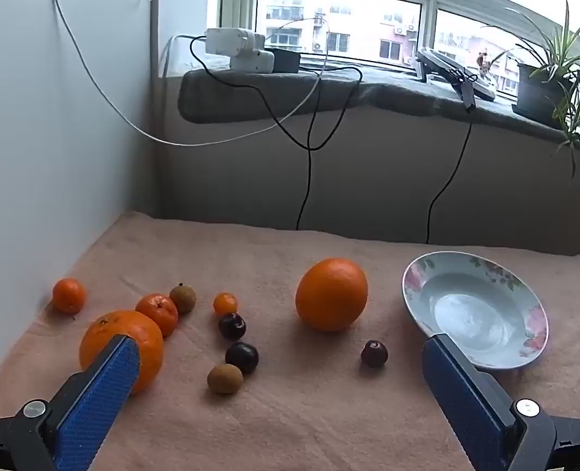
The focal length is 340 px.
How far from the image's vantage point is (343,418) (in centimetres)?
23.0

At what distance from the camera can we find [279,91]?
496 millimetres

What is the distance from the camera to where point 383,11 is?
3.465ft

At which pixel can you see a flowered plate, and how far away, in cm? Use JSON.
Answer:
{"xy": [419, 284], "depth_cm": 34.6}

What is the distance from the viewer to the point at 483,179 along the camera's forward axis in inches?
21.39

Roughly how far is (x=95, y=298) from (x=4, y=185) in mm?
158

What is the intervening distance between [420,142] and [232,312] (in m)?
0.416

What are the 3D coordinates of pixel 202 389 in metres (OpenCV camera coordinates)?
(-0.070, 0.124, 0.244)

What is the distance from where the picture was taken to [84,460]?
0.195ft

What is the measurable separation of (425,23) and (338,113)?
0.943 meters

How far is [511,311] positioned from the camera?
320 mm

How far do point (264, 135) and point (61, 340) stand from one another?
16.50 inches

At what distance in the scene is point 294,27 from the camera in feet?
3.691

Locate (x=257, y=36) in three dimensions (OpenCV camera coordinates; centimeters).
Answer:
(-5.3, -33.9, 49.8)

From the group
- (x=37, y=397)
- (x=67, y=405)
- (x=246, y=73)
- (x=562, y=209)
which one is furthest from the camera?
(x=562, y=209)

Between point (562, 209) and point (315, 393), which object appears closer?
point (315, 393)

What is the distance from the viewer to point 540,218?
576mm

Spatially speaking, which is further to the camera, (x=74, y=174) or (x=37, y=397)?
(x=74, y=174)
